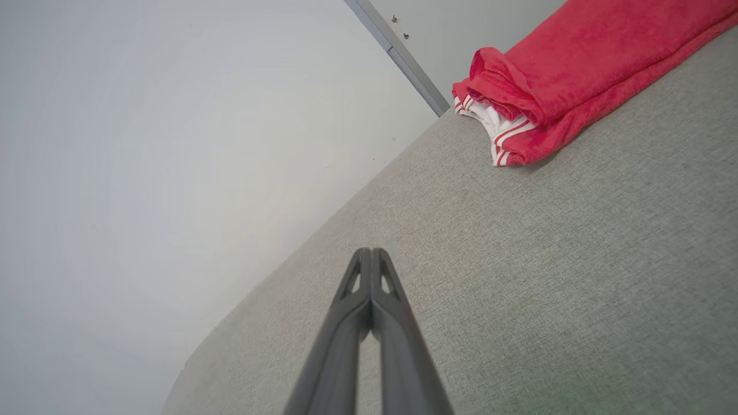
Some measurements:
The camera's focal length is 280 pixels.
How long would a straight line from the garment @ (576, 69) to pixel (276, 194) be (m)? 0.516 metres
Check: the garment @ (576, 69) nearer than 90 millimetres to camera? No
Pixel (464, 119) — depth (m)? 0.334 metres
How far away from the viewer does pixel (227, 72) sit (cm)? 48.4 centimetres
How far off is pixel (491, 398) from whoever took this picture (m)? 0.154 metres
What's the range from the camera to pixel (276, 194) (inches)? 22.9 inches
